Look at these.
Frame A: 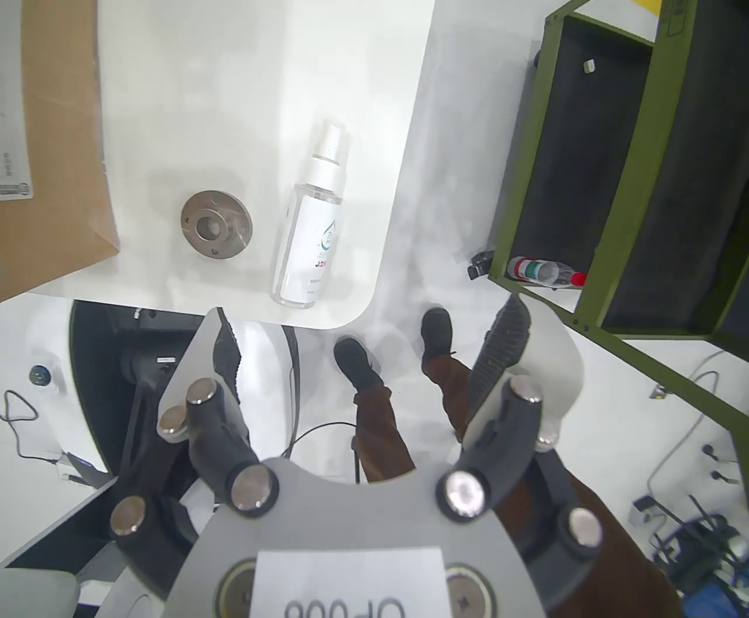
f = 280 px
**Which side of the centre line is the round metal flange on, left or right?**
left

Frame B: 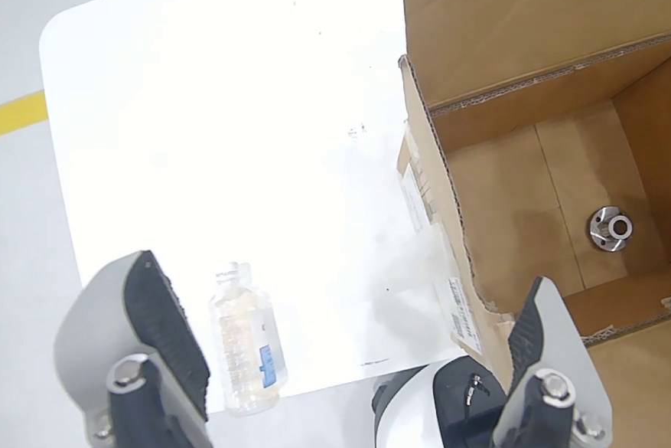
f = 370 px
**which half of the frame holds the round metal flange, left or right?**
right

